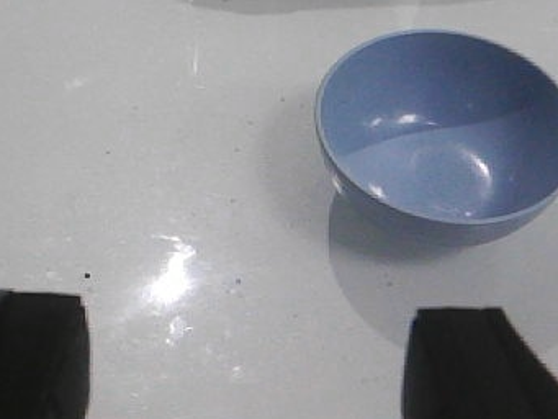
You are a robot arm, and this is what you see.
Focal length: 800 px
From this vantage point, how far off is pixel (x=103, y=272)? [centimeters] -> 41.5
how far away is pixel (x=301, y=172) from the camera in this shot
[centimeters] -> 45.9
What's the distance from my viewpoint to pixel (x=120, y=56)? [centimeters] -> 51.2
